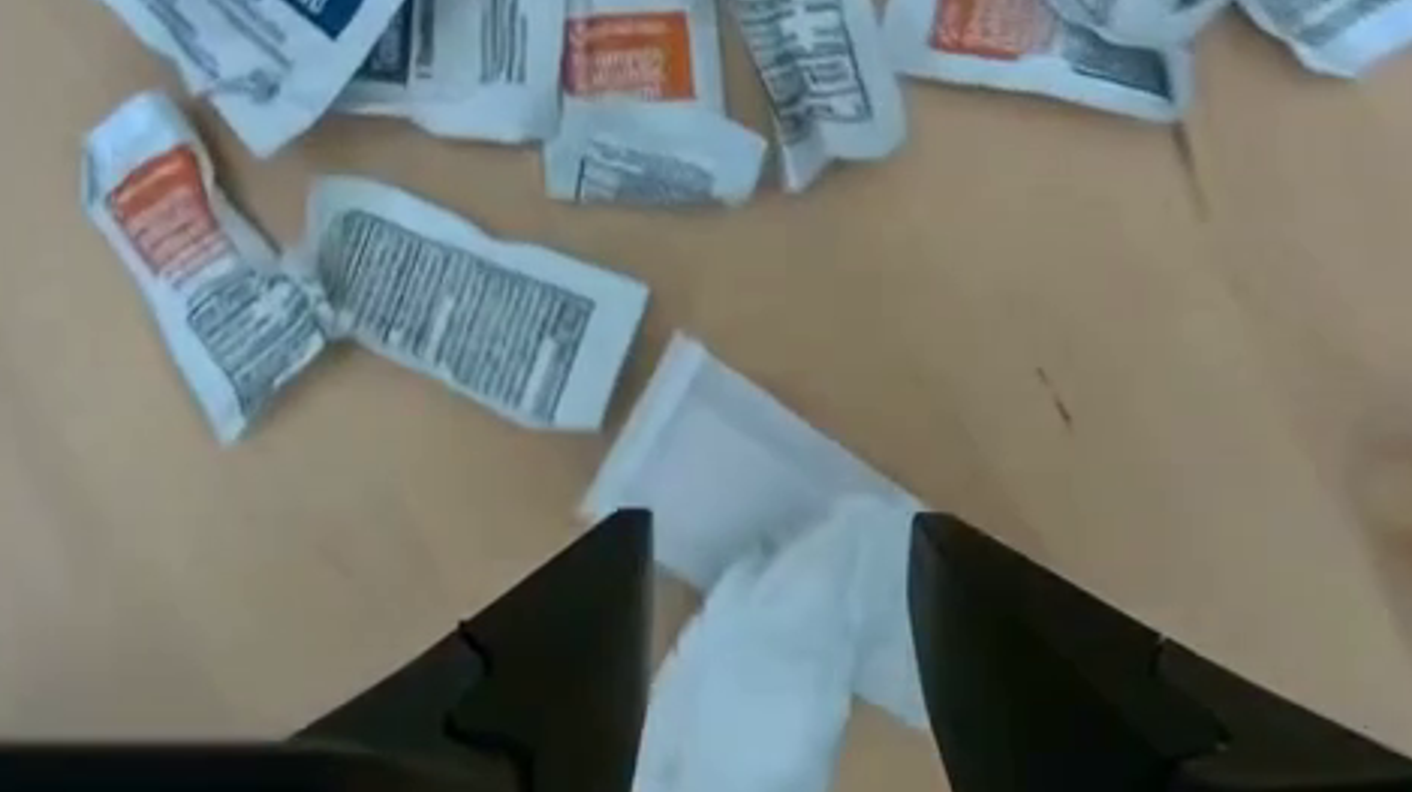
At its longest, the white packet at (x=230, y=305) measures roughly 5.3 centimetres.
